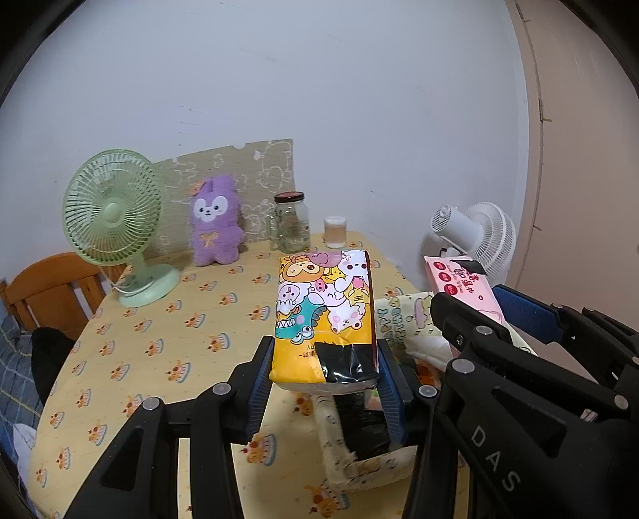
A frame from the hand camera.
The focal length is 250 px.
- what depth is the purple plush bunny @ <216, 224> at
(a) 530 mm
(b) 141 mm
(c) 274 mm
(d) 73 mm
- a
- How far is the point at <117, 313> beyond the pale patterned fabric basket @ <368, 465> as seen from the camera?
(a) 105 mm
(b) 286 mm
(c) 473 mm
(d) 173 mm
- b
- So how far away from us is the yellow cartoon tissue pack @ <324, 311> in this picture?
(a) 202 mm
(b) 114 mm
(c) 358 mm
(d) 65 mm
- b
- How long would a straight line from the pale patterned fabric basket @ <368, 465> to the point at <220, 278> be?
(a) 483 mm
(b) 102 mm
(c) 1051 mm
(d) 222 mm
- a
- Camera-to-point at <322, 384> range?
(a) 67 mm
(b) 97 mm
- b
- What's the distance to the green desk fan @ <116, 224> from the camera position?
(a) 169 mm
(b) 306 mm
- b
- Along the viewing direction, how far away is the yellow table @ <160, 339>?
(a) 161 mm
(b) 335 mm
(c) 697 mm
- b
- For this image, determine the depth of the small cup @ <334, 234>.
(a) 346 mm
(b) 603 mm
(c) 1052 mm
- b
